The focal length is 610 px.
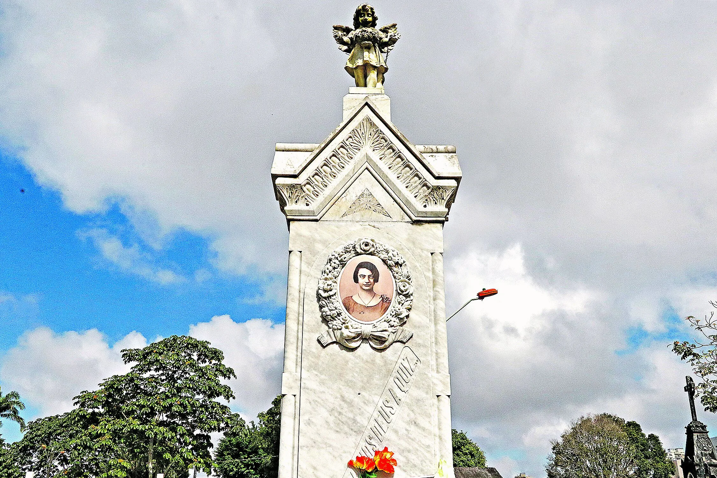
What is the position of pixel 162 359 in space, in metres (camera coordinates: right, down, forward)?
(-12.54, 7.69, 38.88)

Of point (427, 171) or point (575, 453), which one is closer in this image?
point (427, 171)

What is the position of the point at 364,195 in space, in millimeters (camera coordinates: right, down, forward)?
(113, -839, 11703)

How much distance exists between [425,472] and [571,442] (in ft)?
175

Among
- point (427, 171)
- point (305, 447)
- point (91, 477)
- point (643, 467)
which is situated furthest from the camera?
point (643, 467)

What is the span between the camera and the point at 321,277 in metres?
10.9

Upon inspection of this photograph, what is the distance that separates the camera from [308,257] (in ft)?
36.7

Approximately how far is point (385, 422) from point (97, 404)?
34234 mm

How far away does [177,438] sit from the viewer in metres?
37.3

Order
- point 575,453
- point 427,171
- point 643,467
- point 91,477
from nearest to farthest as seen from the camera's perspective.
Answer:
point 427,171
point 91,477
point 575,453
point 643,467

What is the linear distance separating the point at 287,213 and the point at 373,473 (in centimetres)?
483

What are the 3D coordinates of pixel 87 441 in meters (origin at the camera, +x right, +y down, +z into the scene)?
(-16.30, 12.14, 36.53)

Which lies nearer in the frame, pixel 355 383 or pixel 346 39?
pixel 355 383

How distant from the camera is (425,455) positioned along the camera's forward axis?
9875mm

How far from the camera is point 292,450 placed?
986 cm

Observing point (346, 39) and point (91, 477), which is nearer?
point (346, 39)

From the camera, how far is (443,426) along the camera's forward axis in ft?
33.0

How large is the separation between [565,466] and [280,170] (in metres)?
54.4

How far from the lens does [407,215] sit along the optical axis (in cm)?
1150

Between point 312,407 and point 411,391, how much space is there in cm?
169

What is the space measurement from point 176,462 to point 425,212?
106 ft

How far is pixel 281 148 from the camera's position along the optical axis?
1212 centimetres

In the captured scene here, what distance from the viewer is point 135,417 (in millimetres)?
37500
